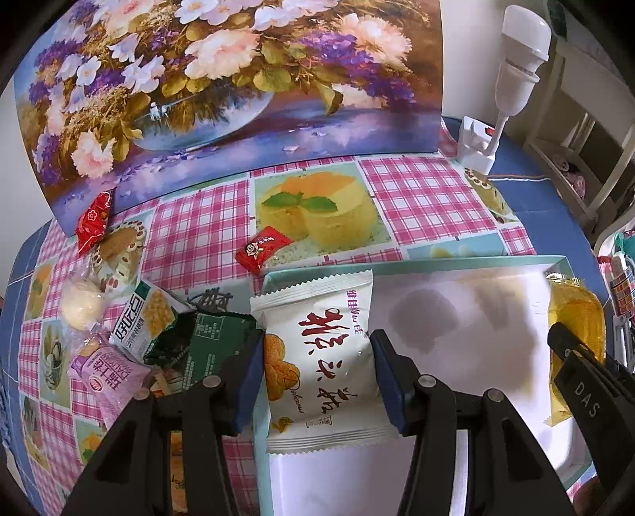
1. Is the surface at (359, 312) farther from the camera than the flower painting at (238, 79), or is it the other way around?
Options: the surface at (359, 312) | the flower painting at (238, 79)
the flower painting at (238, 79)
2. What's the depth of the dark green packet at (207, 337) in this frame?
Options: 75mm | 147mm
147mm
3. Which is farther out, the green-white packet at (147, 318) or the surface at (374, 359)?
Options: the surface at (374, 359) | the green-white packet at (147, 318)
the green-white packet at (147, 318)
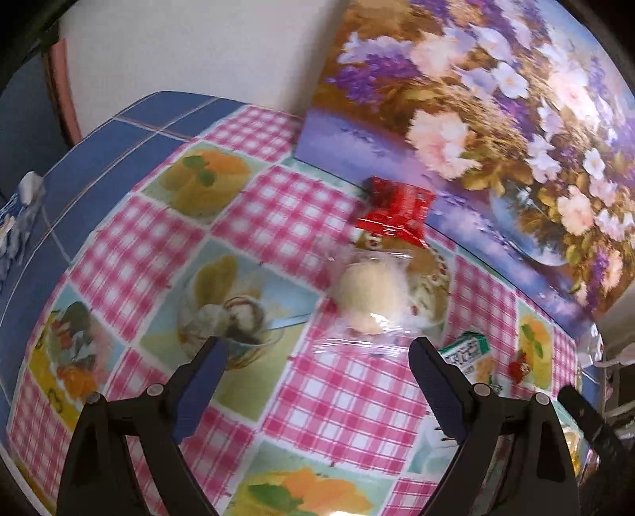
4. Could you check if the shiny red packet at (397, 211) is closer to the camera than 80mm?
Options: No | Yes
No
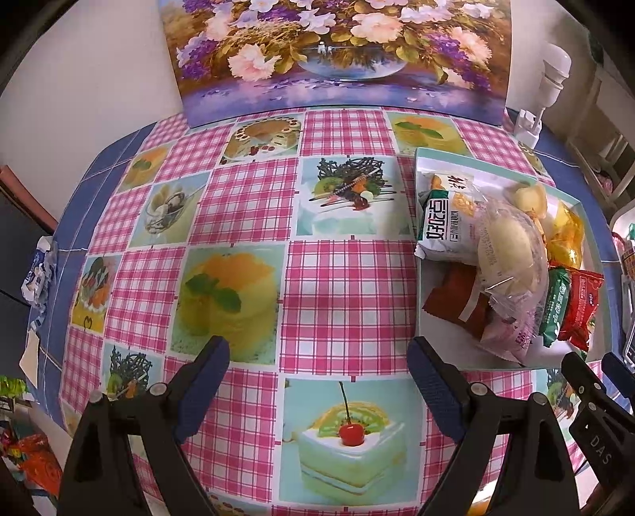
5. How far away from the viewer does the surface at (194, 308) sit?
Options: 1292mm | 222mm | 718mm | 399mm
222mm
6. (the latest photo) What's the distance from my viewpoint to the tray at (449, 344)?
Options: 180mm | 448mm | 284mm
180mm
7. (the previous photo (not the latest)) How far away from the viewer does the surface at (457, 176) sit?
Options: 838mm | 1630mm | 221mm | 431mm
221mm
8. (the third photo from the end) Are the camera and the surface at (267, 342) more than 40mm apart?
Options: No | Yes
Yes
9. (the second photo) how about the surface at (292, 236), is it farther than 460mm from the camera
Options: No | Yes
No
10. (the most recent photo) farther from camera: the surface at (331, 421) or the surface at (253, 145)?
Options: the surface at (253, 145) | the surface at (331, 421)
the surface at (253, 145)
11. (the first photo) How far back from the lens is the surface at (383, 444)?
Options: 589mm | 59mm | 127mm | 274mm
127mm
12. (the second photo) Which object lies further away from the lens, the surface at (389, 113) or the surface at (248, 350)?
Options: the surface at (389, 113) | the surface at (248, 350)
the surface at (389, 113)
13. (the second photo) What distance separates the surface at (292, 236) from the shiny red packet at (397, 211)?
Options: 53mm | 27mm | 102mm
102mm
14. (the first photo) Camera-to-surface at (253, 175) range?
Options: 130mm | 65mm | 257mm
257mm
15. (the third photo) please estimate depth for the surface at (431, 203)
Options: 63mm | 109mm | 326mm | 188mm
188mm
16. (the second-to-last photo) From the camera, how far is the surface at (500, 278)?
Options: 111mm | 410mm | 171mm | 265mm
265mm
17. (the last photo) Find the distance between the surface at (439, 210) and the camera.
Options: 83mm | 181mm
181mm
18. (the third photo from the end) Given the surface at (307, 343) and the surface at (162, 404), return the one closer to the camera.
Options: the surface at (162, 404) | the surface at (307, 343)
the surface at (162, 404)
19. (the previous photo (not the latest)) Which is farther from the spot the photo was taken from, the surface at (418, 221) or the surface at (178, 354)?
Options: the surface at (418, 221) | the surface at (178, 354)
the surface at (418, 221)
